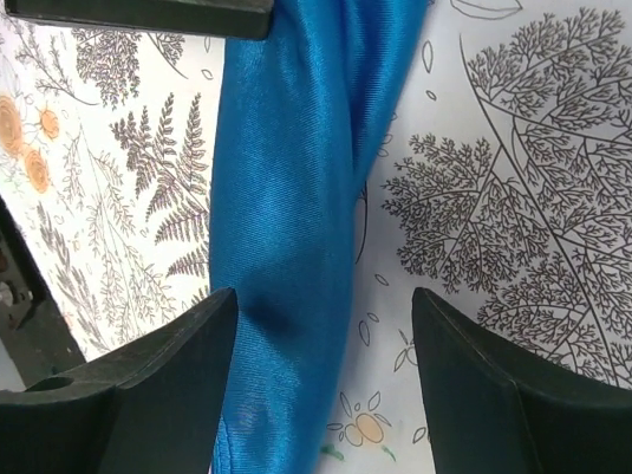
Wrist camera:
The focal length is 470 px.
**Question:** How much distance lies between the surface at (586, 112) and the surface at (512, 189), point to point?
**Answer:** Approximately 2.7cm

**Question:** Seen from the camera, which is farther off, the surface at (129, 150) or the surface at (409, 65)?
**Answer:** The surface at (129, 150)

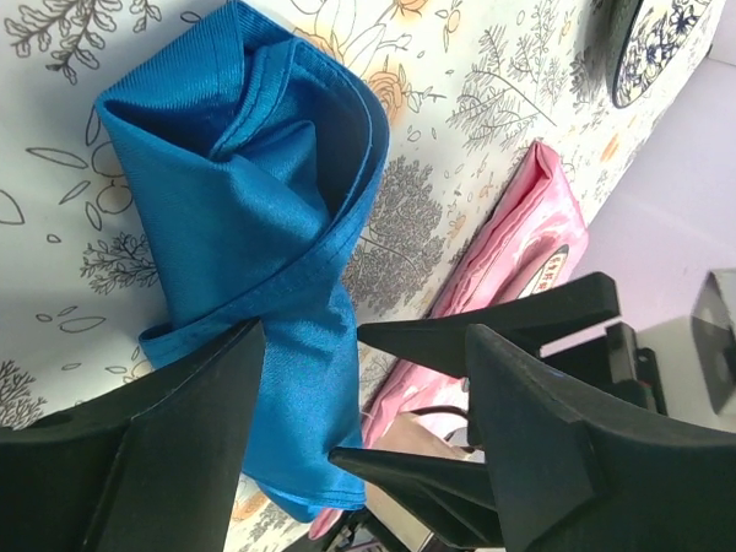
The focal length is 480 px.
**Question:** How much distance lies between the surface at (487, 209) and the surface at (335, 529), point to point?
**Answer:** Approximately 42.7cm

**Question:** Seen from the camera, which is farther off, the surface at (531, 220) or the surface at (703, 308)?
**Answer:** The surface at (531, 220)

